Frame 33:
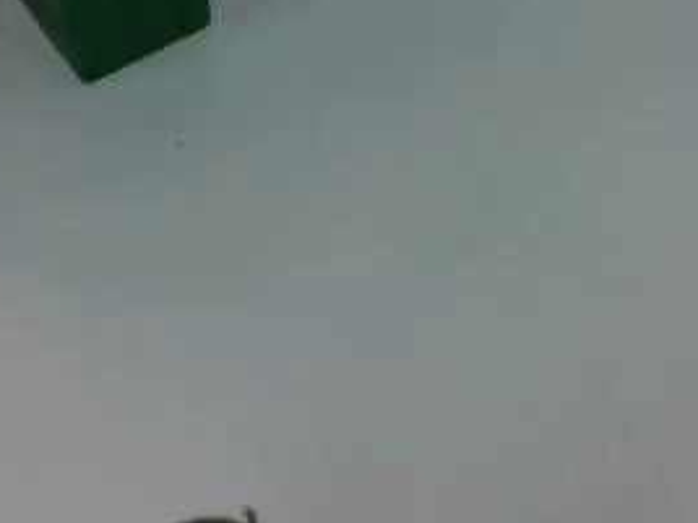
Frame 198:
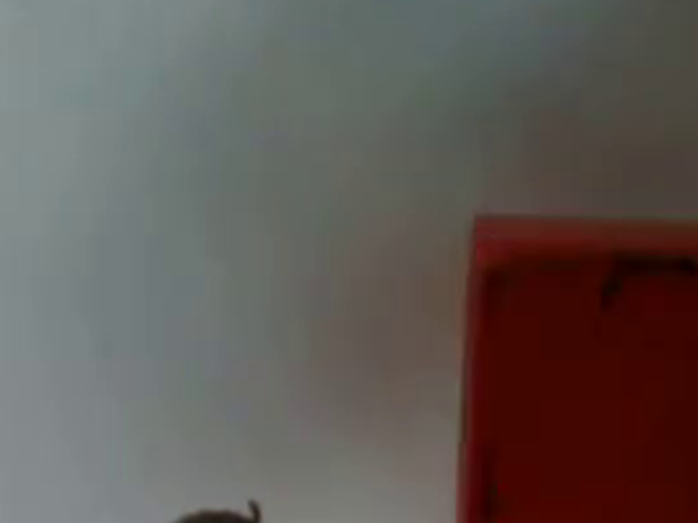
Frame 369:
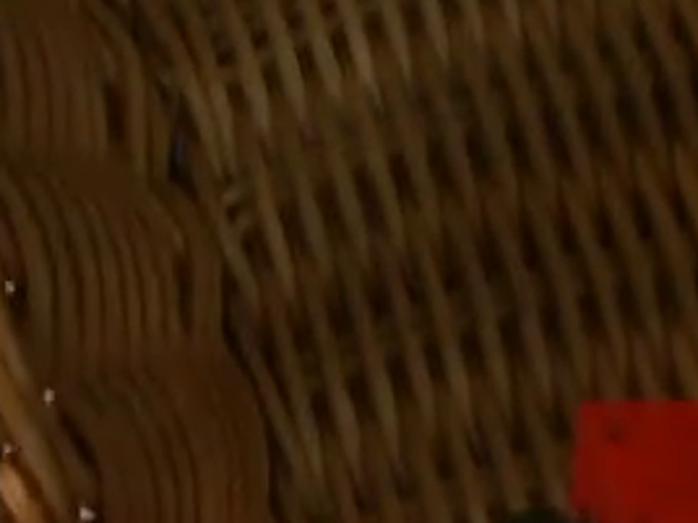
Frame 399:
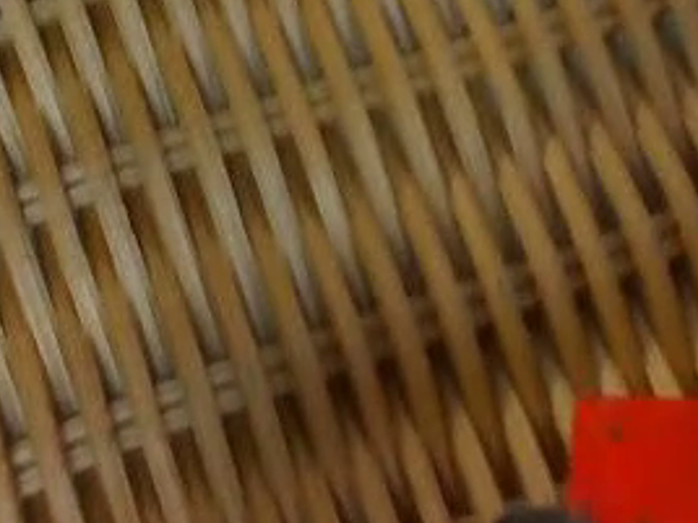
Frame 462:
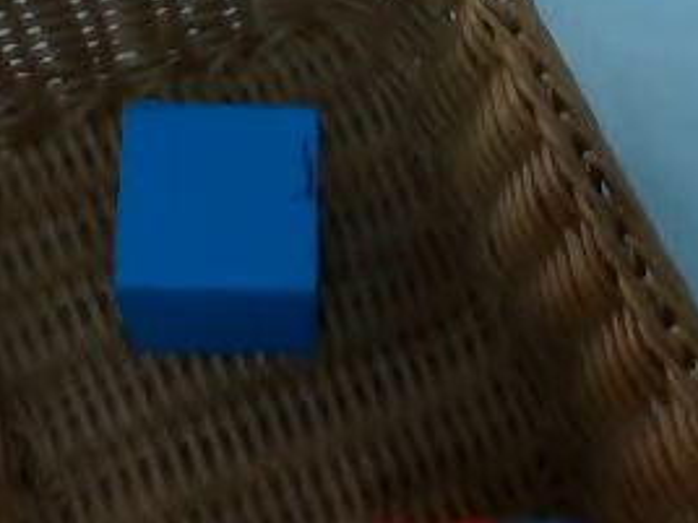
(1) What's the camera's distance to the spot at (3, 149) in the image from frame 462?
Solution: The spot at (3, 149) in the image from frame 462 sits about 17.4 inches away.
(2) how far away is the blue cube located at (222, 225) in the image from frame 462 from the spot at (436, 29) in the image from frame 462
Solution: I'd say 3.6 inches.
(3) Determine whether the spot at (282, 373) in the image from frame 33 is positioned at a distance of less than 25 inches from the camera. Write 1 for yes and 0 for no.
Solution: 1
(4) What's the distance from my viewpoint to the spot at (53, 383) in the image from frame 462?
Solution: Depth: 16.6 inches.
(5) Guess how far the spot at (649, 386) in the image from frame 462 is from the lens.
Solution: The depth is 15.2 inches.
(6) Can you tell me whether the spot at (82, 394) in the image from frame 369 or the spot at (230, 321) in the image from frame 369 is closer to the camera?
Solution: It looks like the spot at (82, 394) in the image from frame 369 is nearer.
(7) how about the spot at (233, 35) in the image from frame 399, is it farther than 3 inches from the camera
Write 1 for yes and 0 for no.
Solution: 1
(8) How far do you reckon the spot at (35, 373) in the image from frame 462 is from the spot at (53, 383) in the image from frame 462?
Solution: Roughly 0.2 inches in a straight line.
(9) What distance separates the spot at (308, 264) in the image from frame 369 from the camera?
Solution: Its depth is about 8.6 inches.
